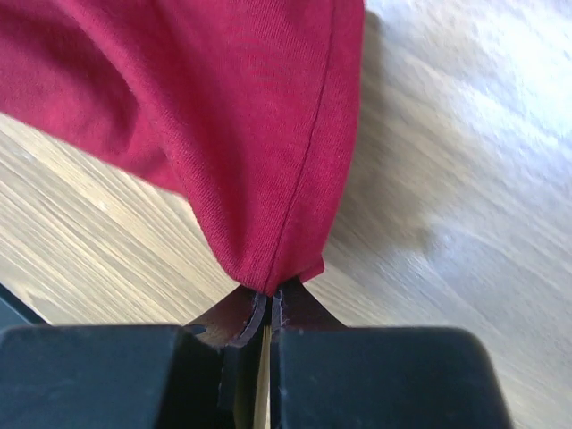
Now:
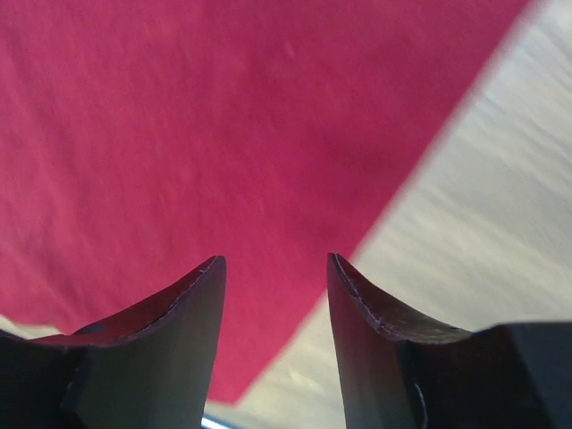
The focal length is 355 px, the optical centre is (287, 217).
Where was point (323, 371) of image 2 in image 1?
out of view
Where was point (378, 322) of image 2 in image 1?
on the gripper
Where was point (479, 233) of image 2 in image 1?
out of view
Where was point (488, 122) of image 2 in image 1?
out of view
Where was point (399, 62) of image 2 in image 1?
out of view
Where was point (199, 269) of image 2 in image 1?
on the gripper
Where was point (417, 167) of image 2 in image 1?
out of view
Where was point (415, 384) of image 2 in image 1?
on the gripper
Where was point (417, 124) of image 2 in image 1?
out of view
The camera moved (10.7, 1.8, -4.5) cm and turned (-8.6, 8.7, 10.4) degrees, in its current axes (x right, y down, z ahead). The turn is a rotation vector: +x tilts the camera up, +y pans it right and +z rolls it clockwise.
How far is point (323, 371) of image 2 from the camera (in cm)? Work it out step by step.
In image 1: out of view, so can't triangulate
Estimated depth ≈ 29.7 cm
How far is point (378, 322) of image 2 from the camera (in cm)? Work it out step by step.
In image 1: it moves with the camera, so can't triangulate
Estimated depth ≈ 7.8 cm
